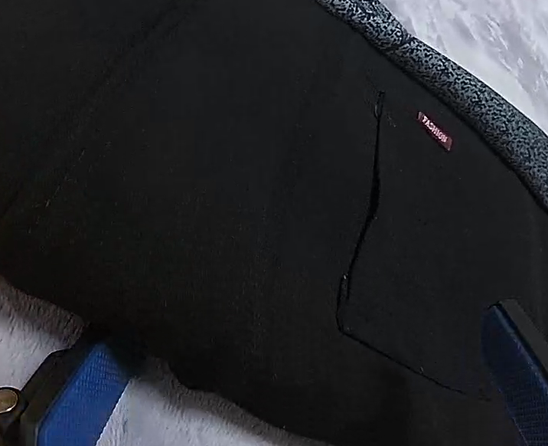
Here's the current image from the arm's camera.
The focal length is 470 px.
Give the pixel coordinates of the small red label. 433,131
Find the back pocket and give the pixel. 414,233
Of the spot at pixel 461,142 and the spot at pixel 279,332, which lies nearer to the camera? The spot at pixel 279,332 is in front.
